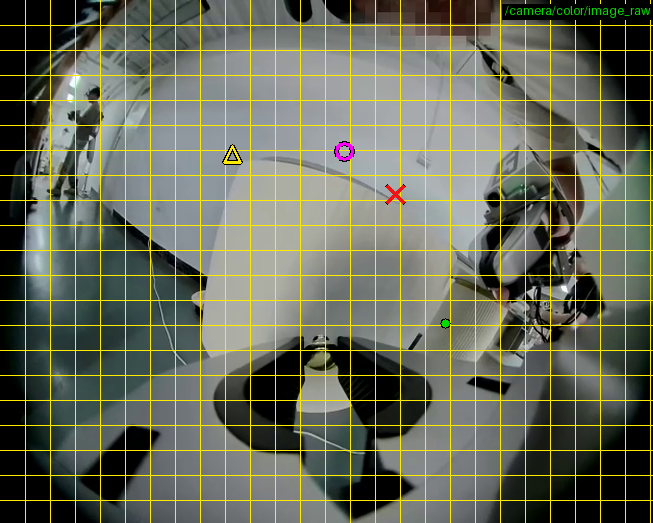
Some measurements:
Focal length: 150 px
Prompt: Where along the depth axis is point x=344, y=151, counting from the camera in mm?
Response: Estimated at 785mm.

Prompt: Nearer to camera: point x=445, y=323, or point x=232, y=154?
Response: That would be point x=445, y=323.

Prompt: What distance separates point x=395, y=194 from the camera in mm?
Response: The depth is 806mm.

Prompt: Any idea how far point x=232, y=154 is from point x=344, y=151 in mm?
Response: I'd say 731mm.

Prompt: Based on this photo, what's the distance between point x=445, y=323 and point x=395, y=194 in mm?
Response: My estimate is 724mm.

